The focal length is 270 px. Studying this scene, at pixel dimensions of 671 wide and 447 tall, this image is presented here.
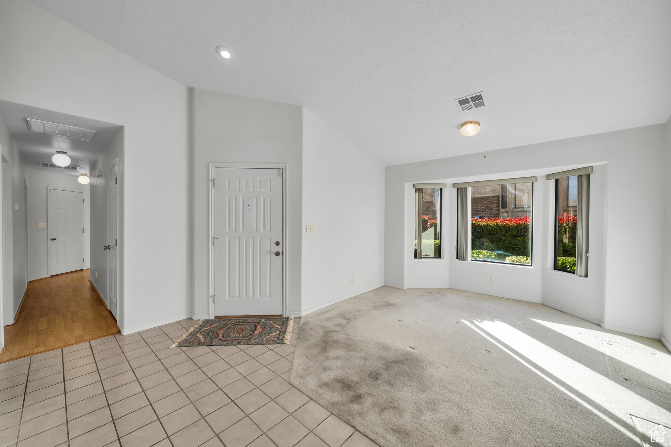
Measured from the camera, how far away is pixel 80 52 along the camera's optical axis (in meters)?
2.68

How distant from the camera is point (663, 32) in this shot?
76.2 inches

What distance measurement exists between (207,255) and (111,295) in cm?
148

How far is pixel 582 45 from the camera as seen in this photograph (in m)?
2.12

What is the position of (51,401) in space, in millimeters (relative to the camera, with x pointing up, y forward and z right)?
(-1291, 1941, -2062)

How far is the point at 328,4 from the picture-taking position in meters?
2.07

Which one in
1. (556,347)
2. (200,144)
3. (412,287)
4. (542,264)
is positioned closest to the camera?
(556,347)

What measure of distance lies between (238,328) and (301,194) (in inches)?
71.1

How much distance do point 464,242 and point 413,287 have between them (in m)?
1.26

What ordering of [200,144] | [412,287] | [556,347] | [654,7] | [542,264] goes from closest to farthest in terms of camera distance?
1. [654,7]
2. [556,347]
3. [200,144]
4. [542,264]
5. [412,287]

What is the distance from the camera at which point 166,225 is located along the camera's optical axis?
3299 millimetres

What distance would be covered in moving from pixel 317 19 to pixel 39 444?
3442mm

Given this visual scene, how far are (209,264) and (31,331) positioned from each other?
1994mm

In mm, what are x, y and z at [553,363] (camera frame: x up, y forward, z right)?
(-1307, 2504, 2040)

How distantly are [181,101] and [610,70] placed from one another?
14.8 feet

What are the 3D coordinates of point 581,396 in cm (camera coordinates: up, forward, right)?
(-132, 204, 188)

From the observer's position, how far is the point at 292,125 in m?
3.52

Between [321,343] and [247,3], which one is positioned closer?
[247,3]

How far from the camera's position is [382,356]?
262cm

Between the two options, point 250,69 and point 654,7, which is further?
point 250,69

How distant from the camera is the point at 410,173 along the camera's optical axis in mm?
5012

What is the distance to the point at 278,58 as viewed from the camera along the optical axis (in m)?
2.70

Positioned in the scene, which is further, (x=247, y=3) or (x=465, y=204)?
(x=465, y=204)
